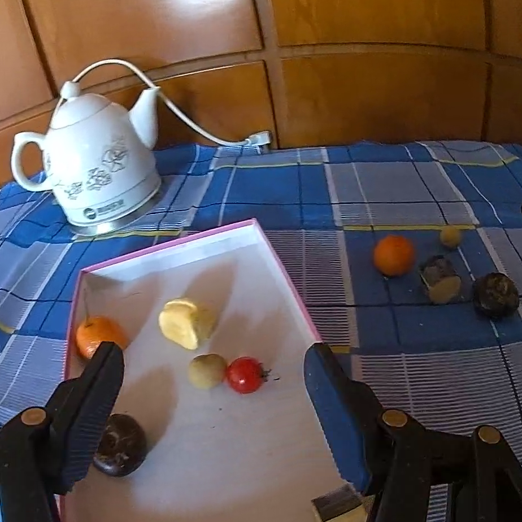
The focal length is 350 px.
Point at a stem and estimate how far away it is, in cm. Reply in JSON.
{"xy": [91, 325], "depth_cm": 26.9}
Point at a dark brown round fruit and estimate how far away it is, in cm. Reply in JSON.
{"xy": [121, 444], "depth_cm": 19.5}
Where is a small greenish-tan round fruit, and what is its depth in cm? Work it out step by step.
Pixel: (205, 370)
Opposite edges: (187, 371), (225, 371)
Apparent size = 225 - 187 = 38 px
True size ≈ 2.6 cm
Depth = focal length × true size / apparent size = 350 × 2.6 / 38 = 23.9 cm
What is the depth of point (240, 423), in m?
0.22
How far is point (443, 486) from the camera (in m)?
0.14
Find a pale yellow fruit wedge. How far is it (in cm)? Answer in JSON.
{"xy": [185, 323], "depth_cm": 26.5}
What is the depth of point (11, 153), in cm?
64.4
